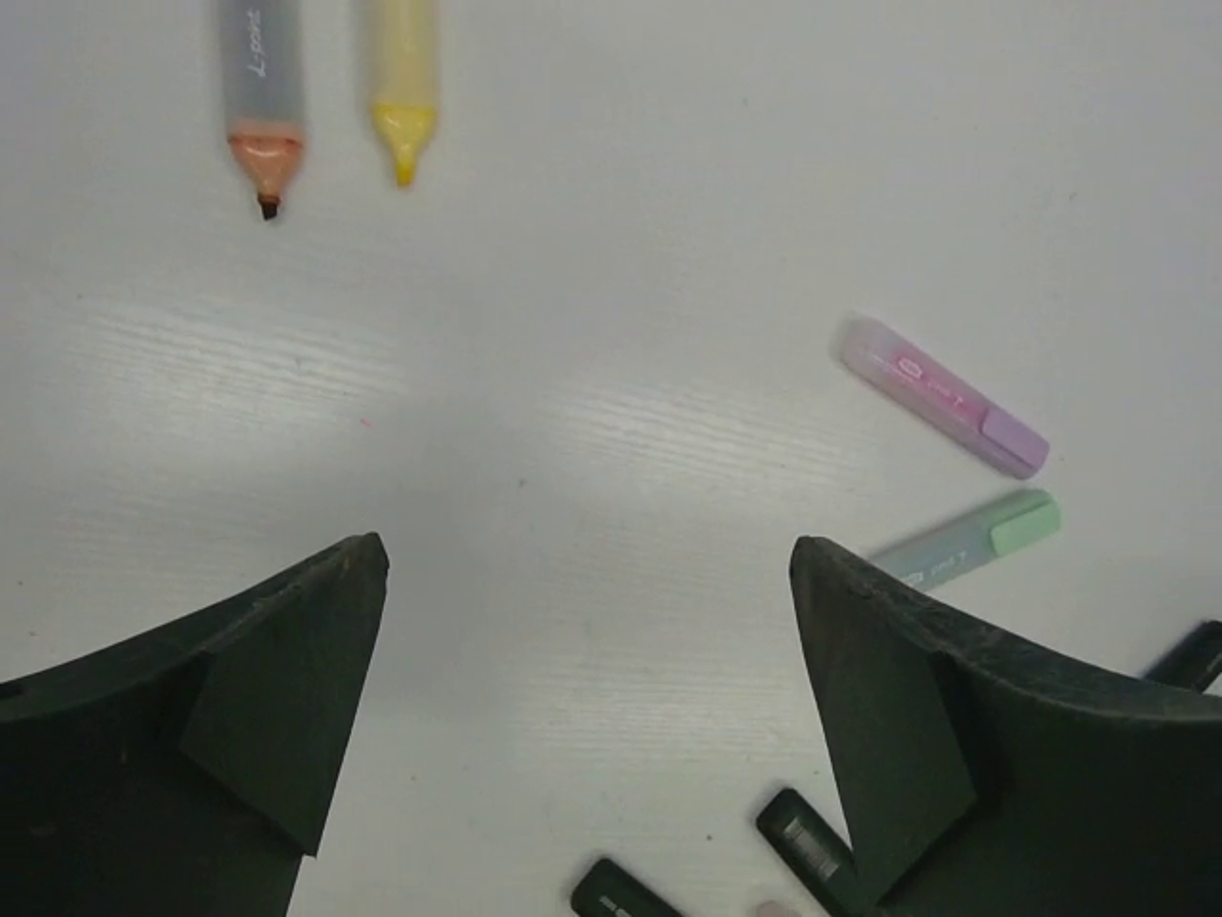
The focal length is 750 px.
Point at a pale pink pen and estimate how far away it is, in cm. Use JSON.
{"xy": [902, 371], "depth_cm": 32.4}
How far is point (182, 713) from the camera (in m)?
0.08
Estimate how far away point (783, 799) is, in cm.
32.4
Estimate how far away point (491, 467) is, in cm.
28.3
